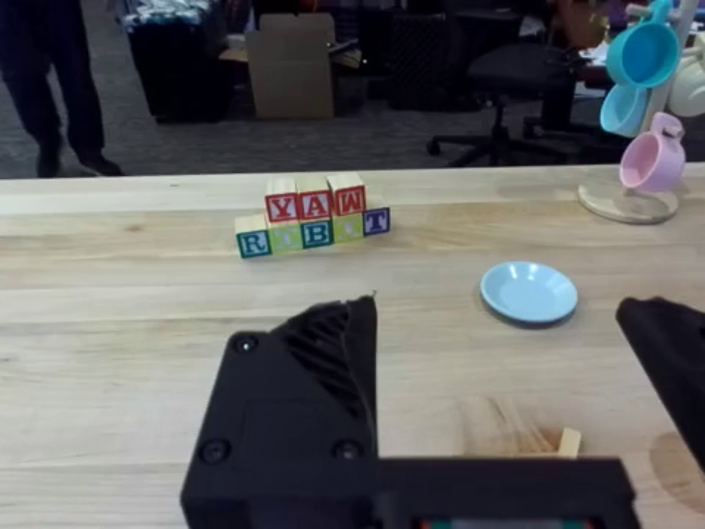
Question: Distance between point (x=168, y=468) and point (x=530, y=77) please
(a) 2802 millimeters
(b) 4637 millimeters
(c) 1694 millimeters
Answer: c

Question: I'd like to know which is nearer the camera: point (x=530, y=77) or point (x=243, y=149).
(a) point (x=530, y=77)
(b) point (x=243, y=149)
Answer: a

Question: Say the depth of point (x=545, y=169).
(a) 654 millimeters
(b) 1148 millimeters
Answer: a

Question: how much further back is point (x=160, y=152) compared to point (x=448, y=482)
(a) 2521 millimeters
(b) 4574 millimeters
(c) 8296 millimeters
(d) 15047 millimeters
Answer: a

